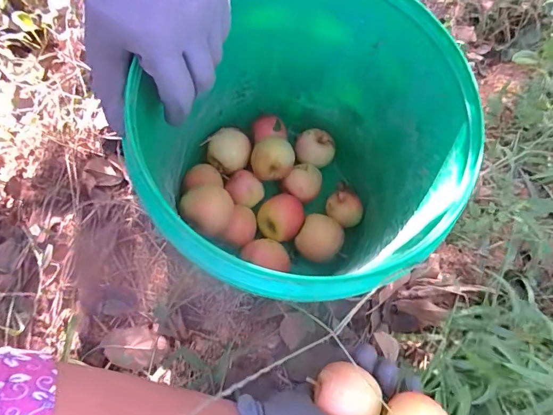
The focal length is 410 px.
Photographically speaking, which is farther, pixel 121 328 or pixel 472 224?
pixel 472 224

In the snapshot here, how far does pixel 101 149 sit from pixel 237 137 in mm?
203

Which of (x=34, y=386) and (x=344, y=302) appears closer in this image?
(x=34, y=386)

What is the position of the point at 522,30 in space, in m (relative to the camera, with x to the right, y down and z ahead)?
(0.454, -0.326, 0.759)

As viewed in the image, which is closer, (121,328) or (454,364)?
(454,364)

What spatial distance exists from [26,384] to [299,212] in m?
0.31

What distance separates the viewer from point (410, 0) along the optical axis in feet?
1.09

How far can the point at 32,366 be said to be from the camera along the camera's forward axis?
296 mm

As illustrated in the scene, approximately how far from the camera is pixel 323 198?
0.54 meters

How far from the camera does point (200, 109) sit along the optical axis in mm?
453

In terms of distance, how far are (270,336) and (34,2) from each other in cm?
68.6

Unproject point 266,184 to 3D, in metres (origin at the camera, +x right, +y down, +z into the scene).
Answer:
(-0.012, -0.028, 0.502)

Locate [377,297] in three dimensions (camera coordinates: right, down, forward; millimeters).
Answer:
(120, 106, 488)

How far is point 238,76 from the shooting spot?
1.490 ft

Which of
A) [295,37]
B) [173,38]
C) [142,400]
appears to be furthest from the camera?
[295,37]

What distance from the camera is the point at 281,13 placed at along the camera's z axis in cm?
37.8

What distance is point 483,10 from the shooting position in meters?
0.77

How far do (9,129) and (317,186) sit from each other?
43.5 centimetres

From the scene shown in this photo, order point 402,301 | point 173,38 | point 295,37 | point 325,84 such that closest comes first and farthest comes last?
point 173,38
point 295,37
point 325,84
point 402,301

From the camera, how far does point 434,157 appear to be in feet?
1.19

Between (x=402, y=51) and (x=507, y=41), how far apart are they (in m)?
0.56

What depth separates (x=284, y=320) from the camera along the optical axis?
482mm

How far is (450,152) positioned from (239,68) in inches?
9.25
